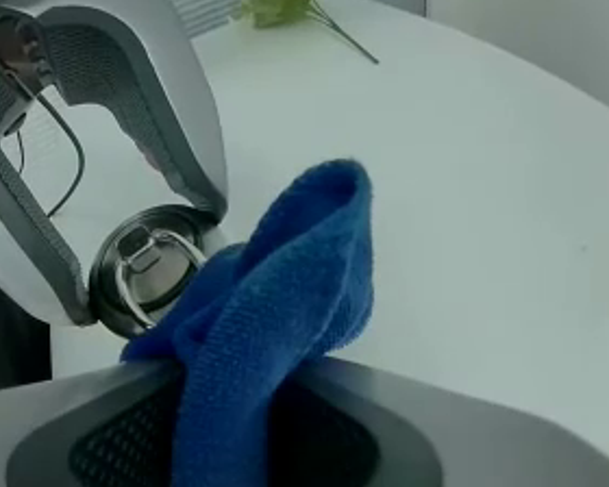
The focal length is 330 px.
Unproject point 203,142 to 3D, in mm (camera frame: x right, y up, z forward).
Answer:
(-34, 35, 105)

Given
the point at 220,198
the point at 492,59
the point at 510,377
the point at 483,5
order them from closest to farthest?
the point at 220,198, the point at 510,377, the point at 492,59, the point at 483,5

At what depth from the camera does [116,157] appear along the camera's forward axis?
0.33 meters

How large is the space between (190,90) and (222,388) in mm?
95

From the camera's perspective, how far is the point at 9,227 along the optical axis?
0.242ft

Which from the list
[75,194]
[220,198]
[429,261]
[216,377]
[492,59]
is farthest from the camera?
[492,59]

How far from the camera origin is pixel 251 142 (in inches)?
12.66

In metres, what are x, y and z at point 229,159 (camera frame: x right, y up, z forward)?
(-0.073, 0.083, 0.312)

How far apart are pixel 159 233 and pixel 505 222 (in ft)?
0.81

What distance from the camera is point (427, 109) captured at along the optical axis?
1.062 ft

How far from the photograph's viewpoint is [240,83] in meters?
0.39

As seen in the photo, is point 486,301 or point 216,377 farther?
point 486,301

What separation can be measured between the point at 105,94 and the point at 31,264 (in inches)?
3.09

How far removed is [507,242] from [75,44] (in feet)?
0.93

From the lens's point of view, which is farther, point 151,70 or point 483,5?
point 483,5

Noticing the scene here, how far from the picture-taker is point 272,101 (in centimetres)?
35.9

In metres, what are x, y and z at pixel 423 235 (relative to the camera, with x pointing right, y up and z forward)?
(0.088, 0.004, 0.246)

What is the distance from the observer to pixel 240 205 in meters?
0.28

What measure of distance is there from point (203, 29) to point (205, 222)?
2.892ft

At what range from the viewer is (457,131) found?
30.1 cm

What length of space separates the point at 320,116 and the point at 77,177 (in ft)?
0.95

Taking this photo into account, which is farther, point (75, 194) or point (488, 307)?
point (75, 194)

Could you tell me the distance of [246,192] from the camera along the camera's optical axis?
0.28m
